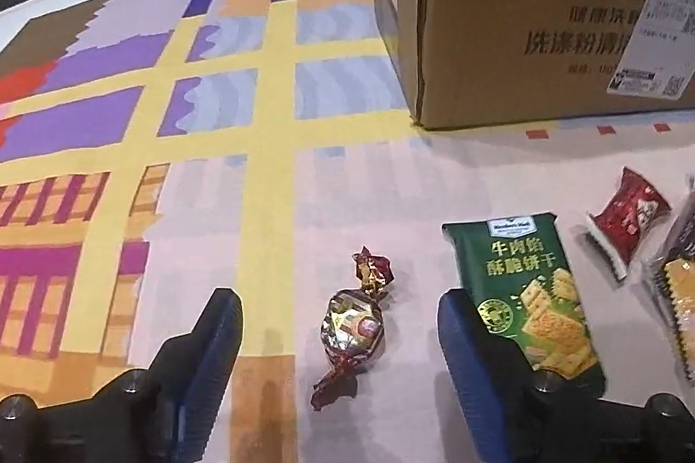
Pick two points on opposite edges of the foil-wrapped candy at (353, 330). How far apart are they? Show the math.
Physical size ≈ 2.3 cm
Opposite edges: (320, 325), (384, 335)
Size in pixels = √((384 - 320)² + (335 - 325)²) = 65 px
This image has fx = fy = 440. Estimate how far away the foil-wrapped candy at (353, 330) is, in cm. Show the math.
Depth = focal length × physical size / size in pixels = 440 × 2.3 / 65 = 15.6 cm
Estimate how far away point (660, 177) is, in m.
0.202
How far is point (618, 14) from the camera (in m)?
0.179
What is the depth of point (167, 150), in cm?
24.5
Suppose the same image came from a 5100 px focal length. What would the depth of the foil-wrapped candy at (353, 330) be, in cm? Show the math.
Depth = focal length × physical size / size in pixels = 5100 × 2.3 / 65 = 180.5 cm
